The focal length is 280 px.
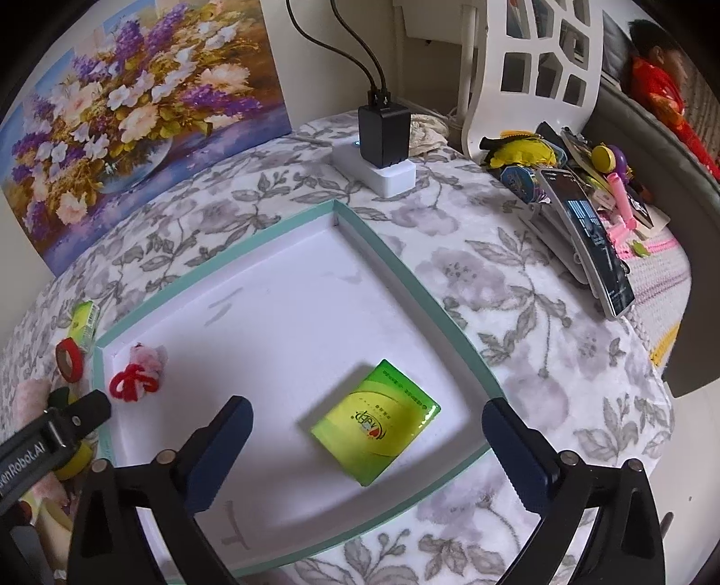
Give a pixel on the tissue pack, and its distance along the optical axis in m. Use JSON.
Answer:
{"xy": [376, 424], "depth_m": 0.147}

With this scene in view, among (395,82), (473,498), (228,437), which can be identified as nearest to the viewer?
(228,437)

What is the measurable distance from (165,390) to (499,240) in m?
0.339

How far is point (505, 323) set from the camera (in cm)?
20.1

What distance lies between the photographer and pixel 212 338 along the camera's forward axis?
0.678 feet

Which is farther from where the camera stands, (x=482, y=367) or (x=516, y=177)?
(x=516, y=177)

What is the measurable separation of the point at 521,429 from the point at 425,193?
10.77 inches

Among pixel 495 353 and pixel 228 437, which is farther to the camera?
pixel 495 353

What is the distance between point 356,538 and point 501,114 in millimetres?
505

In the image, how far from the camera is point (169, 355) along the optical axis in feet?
0.659

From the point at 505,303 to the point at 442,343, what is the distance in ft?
0.242

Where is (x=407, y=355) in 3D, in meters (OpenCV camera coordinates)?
(0.030, 0.027, 0.192)

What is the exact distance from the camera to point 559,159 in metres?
0.294

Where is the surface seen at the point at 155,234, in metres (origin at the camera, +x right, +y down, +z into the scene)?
(-0.291, -0.115, 0.292)

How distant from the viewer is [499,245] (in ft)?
0.793

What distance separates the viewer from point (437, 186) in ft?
0.959

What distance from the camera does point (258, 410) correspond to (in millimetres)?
177

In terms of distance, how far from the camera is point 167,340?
0.682 ft
